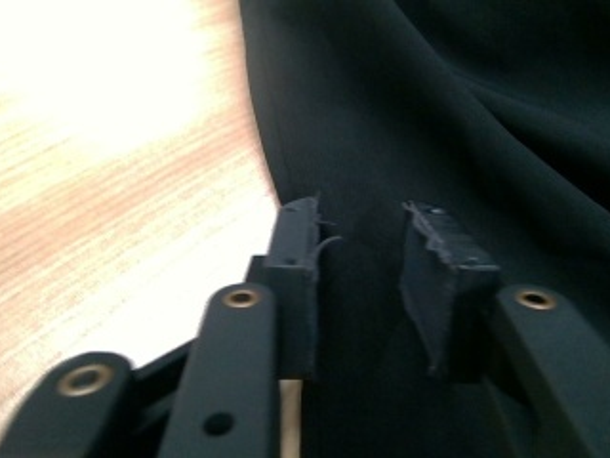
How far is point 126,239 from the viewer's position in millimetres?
115

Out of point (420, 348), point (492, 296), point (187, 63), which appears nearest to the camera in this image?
point (492, 296)

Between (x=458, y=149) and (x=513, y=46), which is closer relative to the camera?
(x=458, y=149)

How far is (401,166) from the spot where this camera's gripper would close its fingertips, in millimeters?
26

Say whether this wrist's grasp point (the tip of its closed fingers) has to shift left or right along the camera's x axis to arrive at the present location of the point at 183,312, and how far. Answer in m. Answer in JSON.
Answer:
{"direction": "left", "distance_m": 0.045}

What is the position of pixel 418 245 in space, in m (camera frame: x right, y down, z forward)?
(0.024, 0.003, 0.088)

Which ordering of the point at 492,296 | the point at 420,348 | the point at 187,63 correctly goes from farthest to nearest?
the point at 187,63 → the point at 420,348 → the point at 492,296

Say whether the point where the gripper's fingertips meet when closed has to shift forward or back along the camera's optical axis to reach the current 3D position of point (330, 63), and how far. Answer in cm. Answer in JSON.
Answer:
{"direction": "forward", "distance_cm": 2.7}

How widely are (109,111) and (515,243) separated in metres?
0.127

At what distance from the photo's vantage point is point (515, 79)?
15.0cm

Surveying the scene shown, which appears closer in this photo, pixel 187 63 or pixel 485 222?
pixel 485 222

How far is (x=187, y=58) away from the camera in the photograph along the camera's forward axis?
14.4cm

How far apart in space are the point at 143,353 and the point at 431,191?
87 mm

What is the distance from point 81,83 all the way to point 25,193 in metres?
0.042

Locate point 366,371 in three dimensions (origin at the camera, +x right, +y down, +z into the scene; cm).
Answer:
(1.3, 3.0, 8.7)

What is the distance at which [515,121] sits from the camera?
0.428 ft

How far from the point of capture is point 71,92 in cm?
13.5

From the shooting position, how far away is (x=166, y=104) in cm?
13.5

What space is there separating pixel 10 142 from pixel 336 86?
0.100 m

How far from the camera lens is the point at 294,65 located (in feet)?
0.448

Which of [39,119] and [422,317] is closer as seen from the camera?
[422,317]

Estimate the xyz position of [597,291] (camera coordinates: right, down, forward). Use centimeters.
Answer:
(7.4, 1.6, 10.2)

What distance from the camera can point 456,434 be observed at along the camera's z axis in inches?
3.20

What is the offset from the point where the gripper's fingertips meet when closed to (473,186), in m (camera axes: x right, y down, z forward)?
(0.034, -0.014, 0.005)

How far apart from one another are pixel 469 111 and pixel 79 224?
0.115 meters

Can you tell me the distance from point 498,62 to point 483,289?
0.116m

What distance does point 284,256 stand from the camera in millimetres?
75
